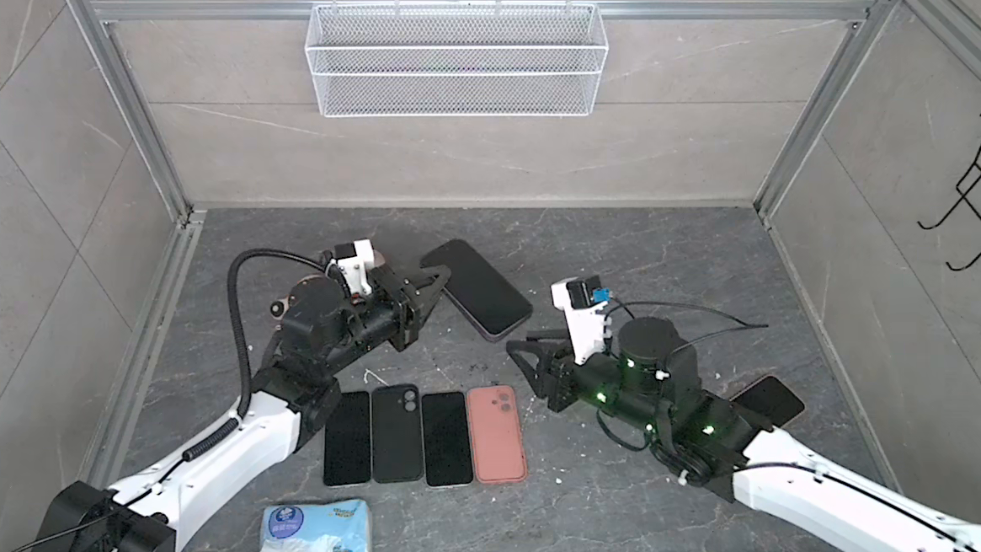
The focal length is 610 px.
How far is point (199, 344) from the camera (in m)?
1.029
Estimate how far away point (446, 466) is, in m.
0.890
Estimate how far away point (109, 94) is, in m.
1.023
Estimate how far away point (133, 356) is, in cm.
106.8
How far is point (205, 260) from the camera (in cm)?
114.9
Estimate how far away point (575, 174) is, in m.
1.221
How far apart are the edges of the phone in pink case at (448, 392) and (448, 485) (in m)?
0.140
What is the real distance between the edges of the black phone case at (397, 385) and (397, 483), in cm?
15.0
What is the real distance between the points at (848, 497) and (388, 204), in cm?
93.1
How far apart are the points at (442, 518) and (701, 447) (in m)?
0.415
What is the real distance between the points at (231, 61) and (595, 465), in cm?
86.6
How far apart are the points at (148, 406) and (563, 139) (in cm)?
84.1
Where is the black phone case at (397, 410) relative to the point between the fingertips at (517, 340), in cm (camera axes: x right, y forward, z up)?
-16.5, 18.7, -13.3
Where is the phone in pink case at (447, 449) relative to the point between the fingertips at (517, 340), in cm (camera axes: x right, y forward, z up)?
-8.7, 13.8, -17.8
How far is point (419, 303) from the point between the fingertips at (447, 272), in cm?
7.8
